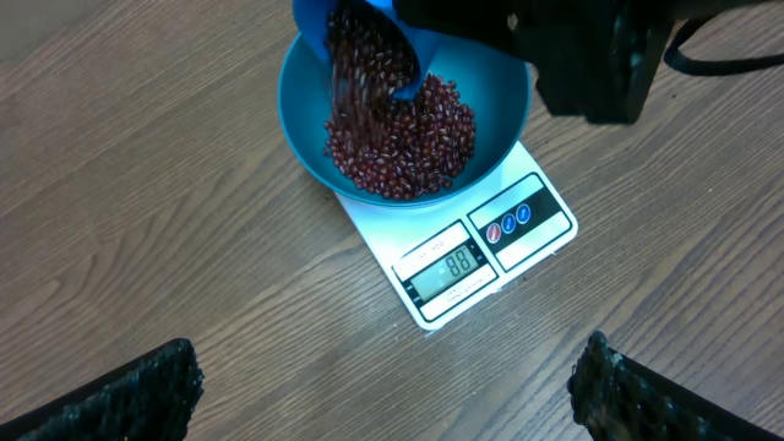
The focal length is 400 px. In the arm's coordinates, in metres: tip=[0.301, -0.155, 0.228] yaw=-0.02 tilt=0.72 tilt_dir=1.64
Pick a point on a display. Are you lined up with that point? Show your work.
Display: pixel (456, 265)
Going straight down, the gripper lands at: (412, 339)
Offset right in the image ~ 0.035 m
Offset up in the image ~ 0.058 m
Image right, in the arm's axes = (cos(yaw), sin(yaw)) = (cos(-0.02), sin(-0.02)) = (1.000, -0.020)
Image up, in the arm's axes = (-sin(yaw), cos(yaw)) = (0.020, 1.000)
Move = offset right * image right + offset up * image up = 0.035 * (1.000, -0.020) + 0.058 * (0.020, 1.000) = (0.036, 0.057) m
New position = tip + move = (0.301, -0.155) + (0.036, 0.057) = (0.337, -0.098) m
Distance to move = sqrt(0.036**2 + 0.057**2) = 0.067 m
Lined up (within 0.02 m)? 0.067 >= 0.02, so no
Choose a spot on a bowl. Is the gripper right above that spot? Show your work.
Bowl: pixel (491, 75)
Going straight down, the gripper lands at: (412, 339)
Offset right in the image ~ 0.061 m
Offset up in the image ~ 0.193 m
Image right, in the arm's axes = (cos(yaw), sin(yaw)) = (cos(-0.02), sin(-0.02)) = (1.000, -0.020)
Image up, in the arm's axes = (-sin(yaw), cos(yaw)) = (0.020, 1.000)
Move = offset right * image right + offset up * image up = 0.061 * (1.000, -0.020) + 0.193 * (0.020, 1.000) = (0.065, 0.192) m
New position = tip + move = (0.301, -0.155) + (0.065, 0.192) = (0.366, 0.037) m
Distance to move = sqrt(0.065**2 + 0.192**2) = 0.203 m
Lined up (within 0.02 m)? 0.203 >= 0.02, so no
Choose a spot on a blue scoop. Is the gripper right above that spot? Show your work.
Blue scoop: pixel (311, 31)
Going straight down, the gripper lands at: (412, 339)
Offset right in the image ~ -0.060 m
Offset up in the image ~ 0.184 m
Image right, in the arm's axes = (cos(yaw), sin(yaw)) = (cos(-0.02), sin(-0.02)) = (1.000, -0.020)
Image up, in the arm's axes = (-sin(yaw), cos(yaw)) = (0.020, 1.000)
Move = offset right * image right + offset up * image up = -0.060 * (1.000, -0.020) + 0.184 * (0.020, 1.000) = (-0.056, 0.185) m
New position = tip + move = (0.301, -0.155) + (-0.056, 0.185) = (0.245, 0.030) m
Distance to move = sqrt((-0.056)**2 + 0.185**2) = 0.193 m
Lined up (within 0.02 m)? 0.193 >= 0.02, so no
